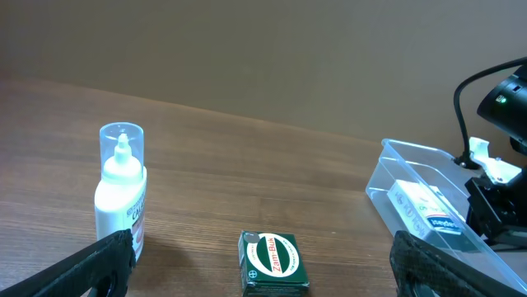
### Lateral shift needed to align the end effector with the spray bottle near (121, 194)?
Left 10.5 cm.

### Distance from the end of the fingers to the green box near (273, 263), please.
About 18.4 cm.

### Camera distance of the spray bottle near (121, 194)?
About 19.6 cm.

